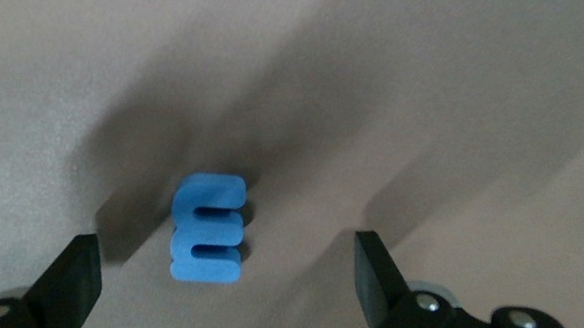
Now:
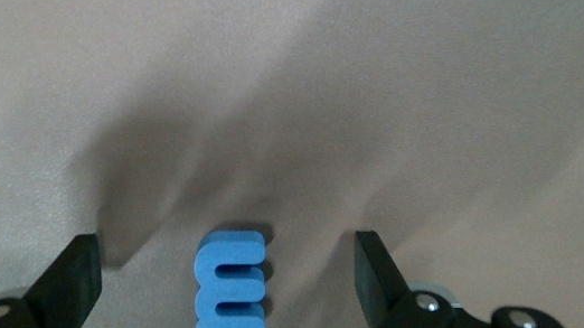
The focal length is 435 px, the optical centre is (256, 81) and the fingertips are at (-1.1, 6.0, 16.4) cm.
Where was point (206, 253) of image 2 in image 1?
[184, 194]
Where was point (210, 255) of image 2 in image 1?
[189, 197]
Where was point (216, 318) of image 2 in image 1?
[191, 259]
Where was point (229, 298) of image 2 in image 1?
[206, 241]
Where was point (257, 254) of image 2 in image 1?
[237, 198]
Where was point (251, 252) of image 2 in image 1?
[231, 196]
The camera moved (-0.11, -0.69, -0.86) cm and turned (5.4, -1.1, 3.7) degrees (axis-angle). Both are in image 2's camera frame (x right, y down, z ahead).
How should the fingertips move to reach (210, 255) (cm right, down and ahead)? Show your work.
Match in image 1: (189, 197)
Lens distortion: small
Corrected for the turn = (189, 197) rotated by (-5.4, 1.1, -3.7) degrees = (205, 246)
Disparity in y = 246 − 255 = -9 px, too small to triangulate
Depth by eye ≈ 14.7 cm
Right of the camera = (x − centre x) × depth / focal length = (210 − 256) × 14.7 / 435 = -1.6 cm
Down from the camera = (y − centre y) × depth / focal length = (255 − 81) × 14.7 / 435 = 5.9 cm
Offset = (right, down, depth) − fingertips = (-1.6, 5.9, 14.7) − (-1.1, 6.0, 16.4) = (-0.5, -0.1, -1.7) cm
If I closed now, would that point be between the fingertips? yes
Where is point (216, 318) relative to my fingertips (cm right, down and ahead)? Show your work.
Match in image 1: (191, 259)
Lens distortion: small
Corrected for the turn = (191, 259) rotated by (-5.4, 1.1, -3.7) degrees = (210, 312)
Disparity in x = 210 − 216 = -6 px, too small to triangulate
Depth by eye ≈ 14.9 cm
Right of the camera = (x − centre x) × depth / focal length = (216 − 256) × 14.9 / 435 = -1.4 cm
Down from the camera = (y − centre y) × depth / focal length = (318 − 81) × 14.9 / 435 = 8.1 cm
Offset = (right, down, depth) − fingertips = (-1.4, 8.1, 14.9) − (-1.1, 6.0, 16.4) = (-0.3, 2.1, -1.5) cm
If I closed now, would that point be between the fingertips? no
